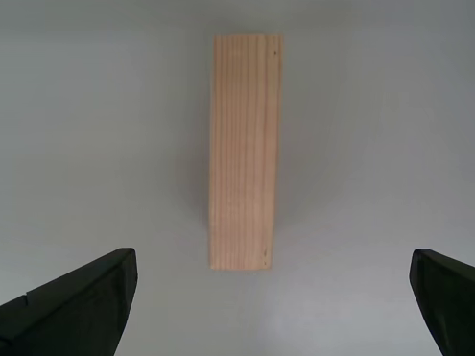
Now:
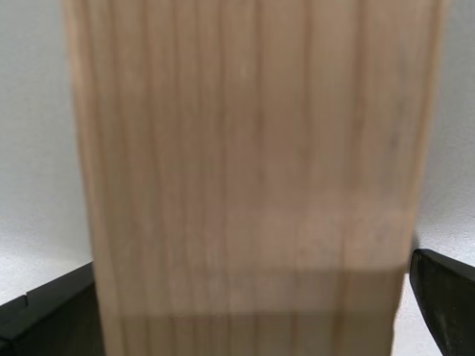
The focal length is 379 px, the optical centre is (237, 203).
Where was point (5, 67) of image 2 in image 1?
[156, 75]
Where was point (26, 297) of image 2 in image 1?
on the gripper
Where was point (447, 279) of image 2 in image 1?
on the gripper
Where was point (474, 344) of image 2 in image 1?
on the gripper
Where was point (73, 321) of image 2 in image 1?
on the gripper
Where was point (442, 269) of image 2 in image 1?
on the gripper
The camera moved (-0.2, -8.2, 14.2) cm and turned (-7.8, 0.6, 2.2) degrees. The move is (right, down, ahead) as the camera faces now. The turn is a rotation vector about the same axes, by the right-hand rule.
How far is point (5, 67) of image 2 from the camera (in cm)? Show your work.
Match in image 1: (156, 75)
Lens distortion: small
Without the rotation = (156, 75) rotated by (7.8, -0.6, -2.2) degrees = (141, 18)
Parallax in x = 141 − 5 = 136 px
Pixels from centre = 141 − 237 = -96 px
Depth = (focal length × move right − pixels from centre × move ahead) ÷ parallax = (379 × (-0.2) − (-96) × 14.2) ÷ 136 = (-75.8 − (-1363.2)) ÷ 136 = 1287.4 ÷ 136 = 9.5 cm
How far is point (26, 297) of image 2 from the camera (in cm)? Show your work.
Match in image 1: it moves with the camera, so can't triangulate
Depth by eye ≈ 7.3 cm
